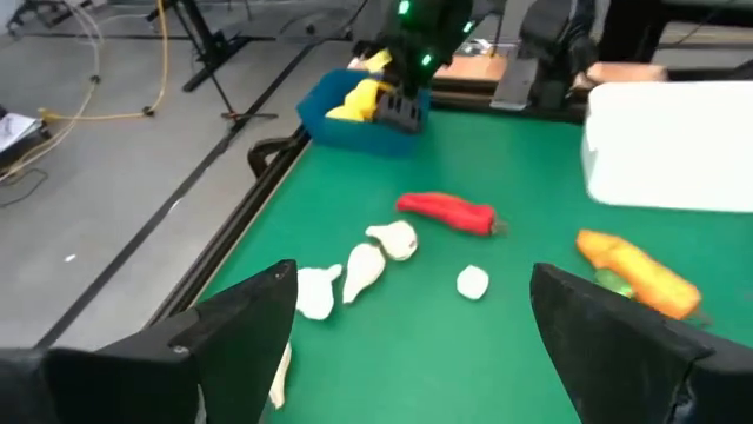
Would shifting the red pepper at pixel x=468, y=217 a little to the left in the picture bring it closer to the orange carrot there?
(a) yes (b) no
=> b
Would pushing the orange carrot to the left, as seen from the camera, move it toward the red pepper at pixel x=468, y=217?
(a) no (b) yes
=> b
